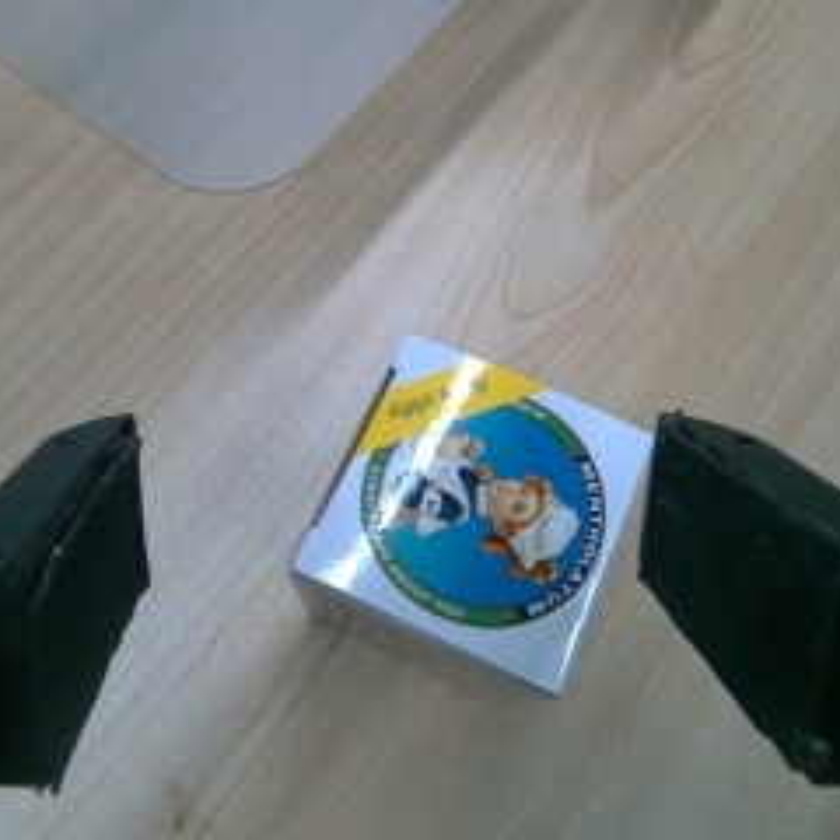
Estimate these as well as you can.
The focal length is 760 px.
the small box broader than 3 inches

no

